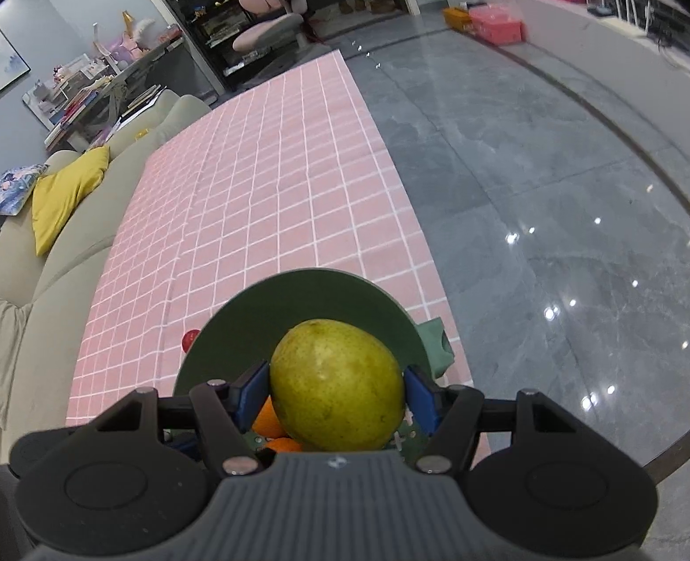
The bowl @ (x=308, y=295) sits 25.2 centimeters from the camera.
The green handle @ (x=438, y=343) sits 17.5 centimeters from the camera.
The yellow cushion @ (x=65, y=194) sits 92.7 centimeters from the camera.
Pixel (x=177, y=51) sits 185.6 centimeters from the camera.
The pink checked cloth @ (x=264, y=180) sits 48.1 centimeters from the camera.
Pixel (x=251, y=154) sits 55.2 centimeters from the camera.
